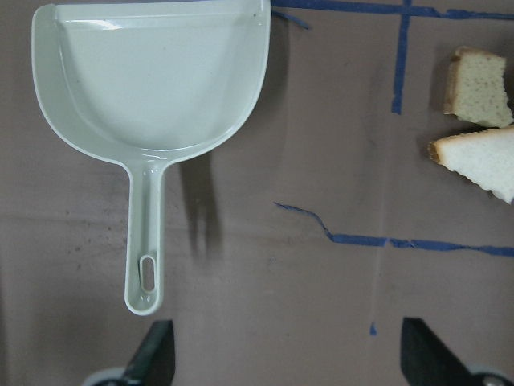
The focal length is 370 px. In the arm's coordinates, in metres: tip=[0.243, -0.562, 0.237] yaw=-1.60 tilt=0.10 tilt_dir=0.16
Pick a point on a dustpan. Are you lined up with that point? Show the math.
Dustpan: pixel (147, 84)
Going straight down, the gripper lands at: (275, 244)
Gap right in the picture ~ -0.129 m
Gap up in the picture ~ 0.170 m
Picture right, in the arm's axes = (cos(yaw), sin(yaw)) = (cos(-1.60), sin(-1.60)) = (-0.029, -1.000)
Picture up, in the arm's axes = (-sin(yaw), cos(yaw)) = (1.000, -0.029)
Move = gap right * picture right + gap up * picture up = -0.129 * (-0.029, -1.000) + 0.170 * (1.000, -0.029) = (0.174, 0.124) m
Goal = tip + move = (0.243, -0.562) + (0.174, 0.124) = (0.417, -0.438) m
Length of the move = sqrt(0.174**2 + 0.124**2) = 0.214 m
Lined up (within 0.02 m)? 0.214 >= 0.02, so no
